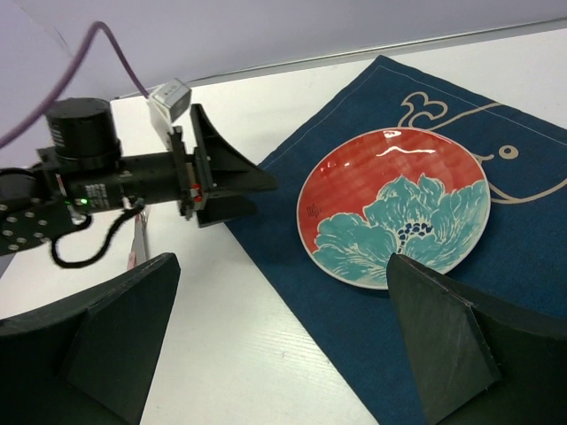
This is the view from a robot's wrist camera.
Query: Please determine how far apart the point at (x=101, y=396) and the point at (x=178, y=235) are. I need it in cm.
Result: 47.2 centimetres
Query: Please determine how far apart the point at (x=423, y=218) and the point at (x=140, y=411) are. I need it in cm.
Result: 35.1 centimetres
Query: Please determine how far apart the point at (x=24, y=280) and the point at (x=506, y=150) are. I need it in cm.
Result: 81.5 centimetres
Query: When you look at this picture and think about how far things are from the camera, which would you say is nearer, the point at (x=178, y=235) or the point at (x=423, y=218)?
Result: The point at (x=423, y=218), it seems.
